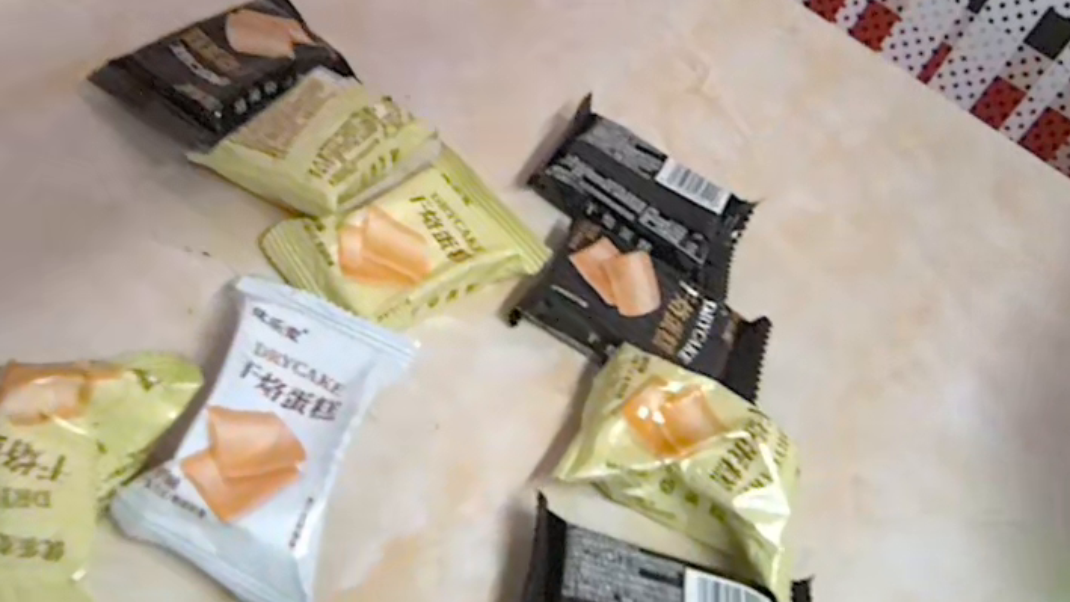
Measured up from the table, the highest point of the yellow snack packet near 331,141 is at 3.2 cm.
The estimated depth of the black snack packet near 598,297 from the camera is 33.6 cm.
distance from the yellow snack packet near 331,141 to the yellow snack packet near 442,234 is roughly 4.7 cm
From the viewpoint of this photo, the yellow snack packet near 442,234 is 33.7 cm away.
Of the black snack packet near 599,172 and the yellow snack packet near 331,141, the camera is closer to the yellow snack packet.
